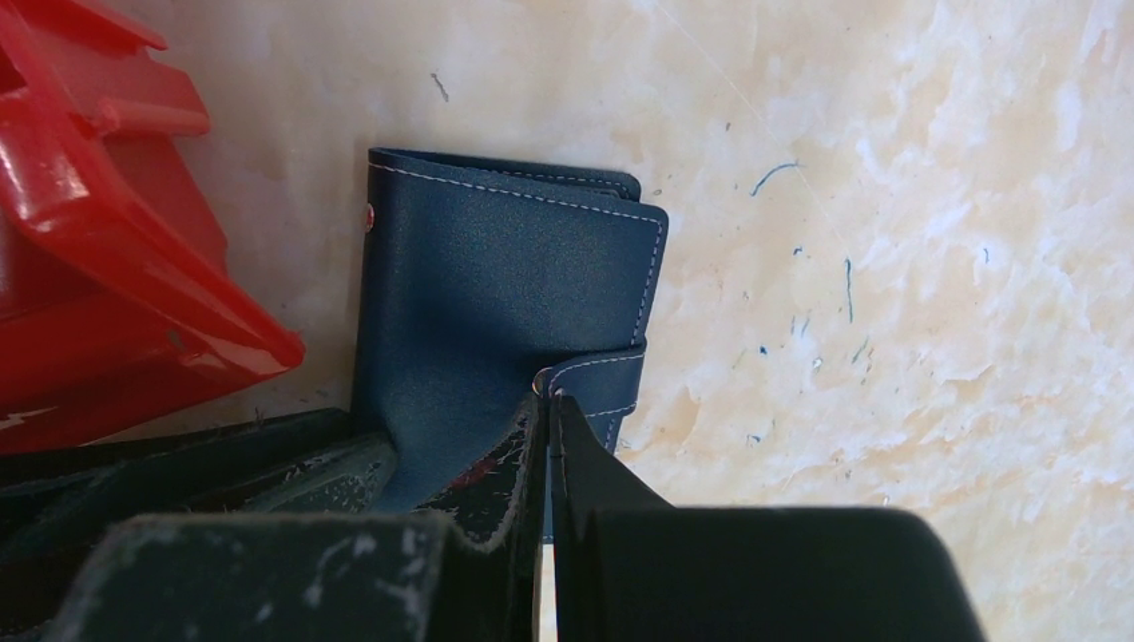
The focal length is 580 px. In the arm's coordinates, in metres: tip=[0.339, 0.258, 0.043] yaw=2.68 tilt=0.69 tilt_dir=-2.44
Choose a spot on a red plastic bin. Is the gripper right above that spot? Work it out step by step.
Red plastic bin: at (80, 324)
Spot straight below the gripper: (536, 385)
Gap right in the image ≈ -0.089 m
Gap up in the image ≈ 0.031 m
Image right, in the arm's axes = (cos(yaw), sin(yaw)) = (cos(2.68), sin(2.68)) = (-0.895, 0.445)
Image up, in the arm's axes = (-sin(yaw), cos(yaw)) = (-0.445, -0.895)
Move = gap right × image right + gap up × image up = -0.089 × (-0.895, 0.445) + 0.031 × (-0.445, -0.895) = (0.066, -0.067) m
New position = tip + move = (0.339, 0.258) + (0.066, -0.067) = (0.405, 0.191) m
Distance to move = √(0.066² + (-0.067)²) = 0.094 m
Lined up (within 0.02 m)? 0.094 ≥ 0.02, so no
